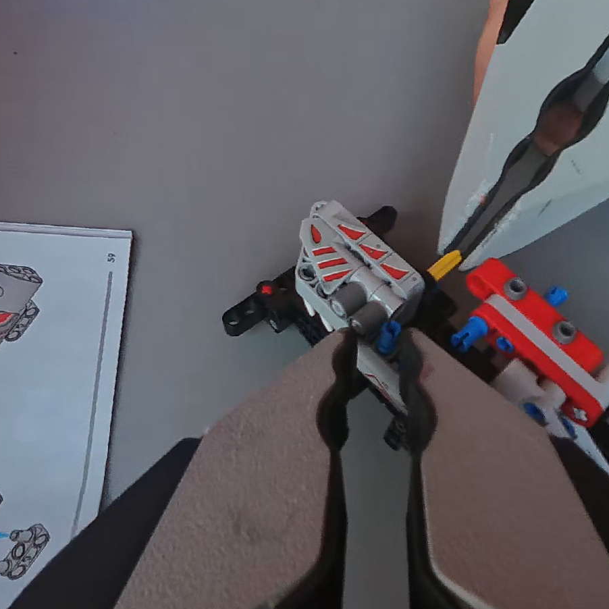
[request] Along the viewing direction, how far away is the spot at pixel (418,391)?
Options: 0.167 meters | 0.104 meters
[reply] 0.104 meters
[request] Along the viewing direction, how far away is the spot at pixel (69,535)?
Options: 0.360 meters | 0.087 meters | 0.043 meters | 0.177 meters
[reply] 0.177 meters
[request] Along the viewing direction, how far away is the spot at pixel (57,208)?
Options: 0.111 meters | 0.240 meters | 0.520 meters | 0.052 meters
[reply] 0.240 meters
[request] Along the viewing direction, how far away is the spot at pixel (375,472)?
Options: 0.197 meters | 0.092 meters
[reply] 0.197 meters
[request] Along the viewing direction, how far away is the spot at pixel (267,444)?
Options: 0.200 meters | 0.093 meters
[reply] 0.093 meters
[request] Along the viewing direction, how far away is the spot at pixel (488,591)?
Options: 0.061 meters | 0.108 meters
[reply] 0.061 meters
